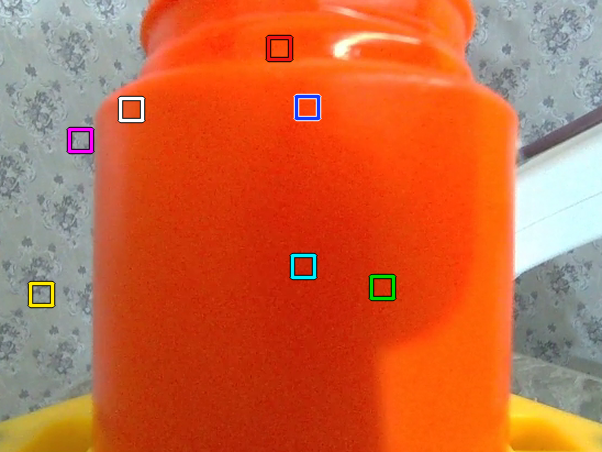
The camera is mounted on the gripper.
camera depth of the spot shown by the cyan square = 4.5cm
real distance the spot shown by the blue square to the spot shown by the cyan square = 1.6cm
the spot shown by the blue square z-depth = 4.5cm
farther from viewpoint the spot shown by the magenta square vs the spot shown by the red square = the spot shown by the magenta square
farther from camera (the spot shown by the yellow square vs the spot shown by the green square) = the spot shown by the yellow square
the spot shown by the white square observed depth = 5.0cm
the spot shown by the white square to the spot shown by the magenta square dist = 58.6cm
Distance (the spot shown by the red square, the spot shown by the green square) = 2.9cm
